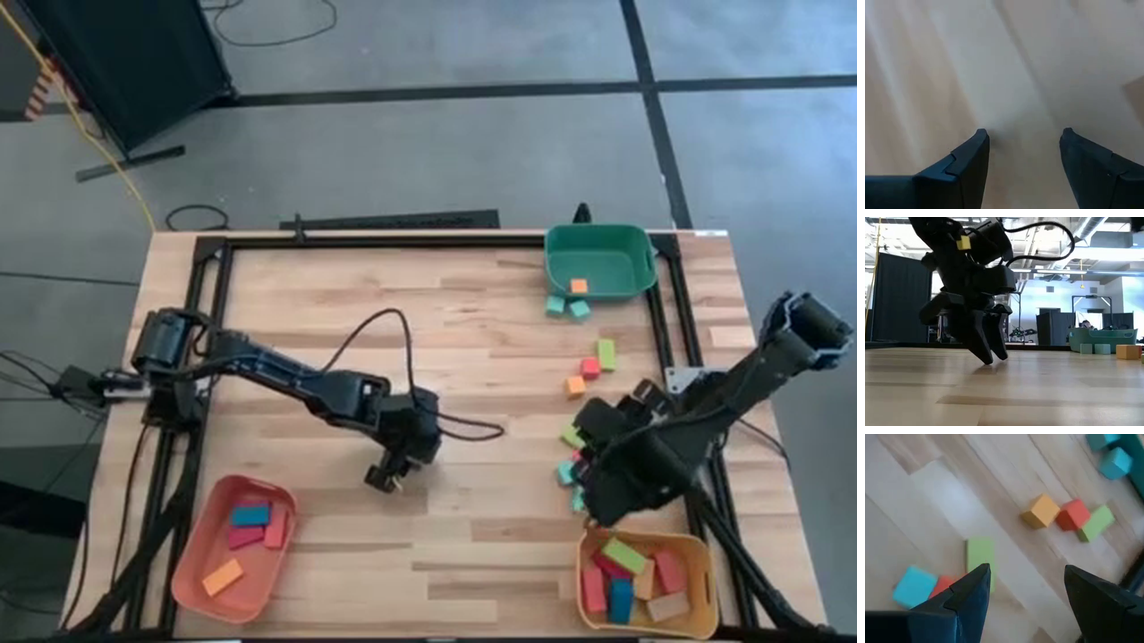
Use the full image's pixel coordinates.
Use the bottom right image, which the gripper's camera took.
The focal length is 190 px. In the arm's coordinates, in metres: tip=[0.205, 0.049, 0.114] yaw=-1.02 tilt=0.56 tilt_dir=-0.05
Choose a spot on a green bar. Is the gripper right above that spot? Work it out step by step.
Green bar: pixel (979, 557)
Where the gripper would land: (986, 564)
Error right in the picture ~ -0.009 m
Error up in the picture ~ 0.009 m
Picture right, in the arm's axes = (cos(yaw), sin(yaw)) = (cos(-1.02), sin(-1.02)) = (0.523, -0.852)
Picture up, in the arm's axes = (-sin(yaw), cos(yaw)) = (0.852, 0.523)
Move = error right * picture right + error up * picture up = -0.009 * (0.523, -0.852) + 0.009 * (0.852, 0.523) = (0.003, 0.012) m
New position = tip + move = (0.205, 0.049) + (0.003, 0.012) = (0.208, 0.061) m
Distance to move = sqrt(0.003**2 + 0.012**2) = 0.012 m
Lined up (within 0.02 m)? 0.012 < 0.02, so yes
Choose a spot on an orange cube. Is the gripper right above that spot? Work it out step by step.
Orange cube: pixel (1041, 510)
Where the gripper would land: (986, 564)
Error right in the picture ~ 0.060 m
Error up in the picture ~ 0.063 m
Picture right, in the arm's axes = (cos(yaw), sin(yaw)) = (cos(-1.02), sin(-1.02)) = (0.523, -0.852)
Picture up, in the arm's axes = (-sin(yaw), cos(yaw)) = (0.852, 0.523)
Move = error right * picture right + error up * picture up = 0.060 * (0.523, -0.852) + 0.063 * (0.852, 0.523) = (0.085, -0.018) m
New position = tip + move = (0.205, 0.049) + (0.085, -0.018) = (0.290, 0.031) m
Distance to move = sqrt(0.085**2 + (-0.018)**2) = 0.087 m
Lined up (within 0.02 m)? 0.087 >= 0.02, so no
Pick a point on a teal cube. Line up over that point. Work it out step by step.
Teal cube: pixel (911, 586)
Where the gripper would land: (986, 564)
Error right in the picture ~ -0.074 m
Error up in the picture ~ -0.018 m
Picture right, in the arm's axes = (cos(yaw), sin(yaw)) = (cos(-1.02), sin(-1.02)) = (0.523, -0.852)
Picture up, in the arm's axes = (-sin(yaw), cos(yaw)) = (0.852, 0.523)
Move = error right * picture right + error up * picture up = -0.074 * (0.523, -0.852) + (-0.018) * (0.852, 0.523) = (-0.054, 0.054) m
New position = tip + move = (0.205, 0.049) + (-0.054, 0.054) = (0.151, 0.103) m
Distance to move = sqrt((-0.054)**2 + 0.054**2) = 0.076 m
Lined up before the move (within 0.02 m)? 0.076 >= 0.02, so no
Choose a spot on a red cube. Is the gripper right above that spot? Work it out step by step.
Red cube: pixel (1072, 514)
Where the gripper would land: (986, 564)
Error right in the picture ~ 0.102 m
Error up in the picture ~ 0.062 m
Picture right, in the arm's axes = (cos(yaw), sin(yaw)) = (cos(-1.02), sin(-1.02)) = (0.523, -0.852)
Picture up, in the arm's axes = (-sin(yaw), cos(yaw)) = (0.852, 0.523)
Move = error right * picture right + error up * picture up = 0.102 * (0.523, -0.852) + 0.062 * (0.852, 0.523) = (0.106, -0.054) m
New position = tip + move = (0.205, 0.049) + (0.106, -0.054) = (0.311, -0.005) m
Distance to move = sqrt(0.106**2 + (-0.054)**2) = 0.119 m
Lined up (within 0.02 m)? 0.119 >= 0.02, so no
